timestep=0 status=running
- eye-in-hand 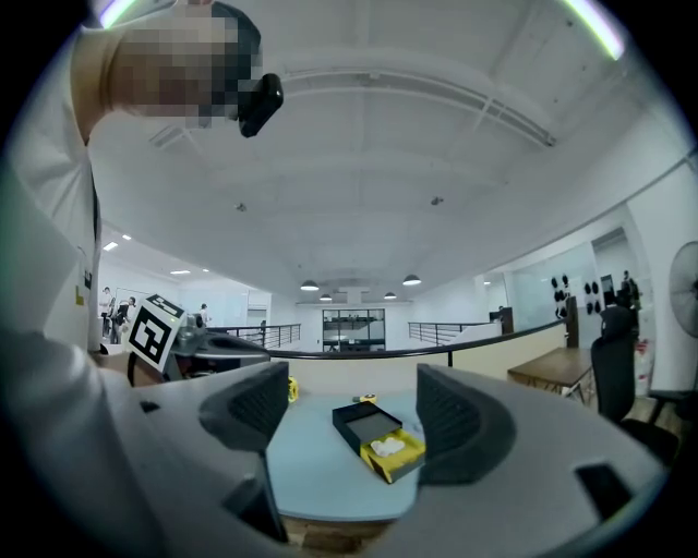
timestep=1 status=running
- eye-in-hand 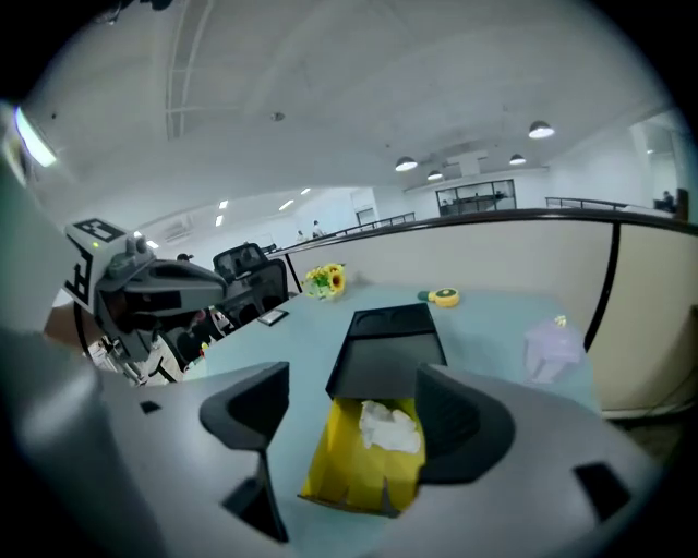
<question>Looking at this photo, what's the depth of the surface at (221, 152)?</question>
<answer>1.94 metres</answer>
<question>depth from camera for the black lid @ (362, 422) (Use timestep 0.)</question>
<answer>0.58 metres</answer>
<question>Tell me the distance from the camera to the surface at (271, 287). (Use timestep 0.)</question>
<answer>5.20 metres</answer>
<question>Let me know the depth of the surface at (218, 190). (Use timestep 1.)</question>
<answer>2.21 metres</answer>
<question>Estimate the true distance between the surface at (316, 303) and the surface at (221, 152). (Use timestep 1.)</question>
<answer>3.26 metres</answer>
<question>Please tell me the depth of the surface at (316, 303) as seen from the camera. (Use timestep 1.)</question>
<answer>0.81 metres</answer>
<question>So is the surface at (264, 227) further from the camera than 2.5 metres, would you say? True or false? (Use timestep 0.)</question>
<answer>true</answer>
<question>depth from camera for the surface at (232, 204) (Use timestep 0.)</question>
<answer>2.92 metres</answer>
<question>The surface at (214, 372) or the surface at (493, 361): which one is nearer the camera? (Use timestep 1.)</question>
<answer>the surface at (493, 361)</answer>
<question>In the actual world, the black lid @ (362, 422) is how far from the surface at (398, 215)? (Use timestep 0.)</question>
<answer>3.91 metres</answer>
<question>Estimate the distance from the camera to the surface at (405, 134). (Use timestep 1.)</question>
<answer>3.53 metres</answer>
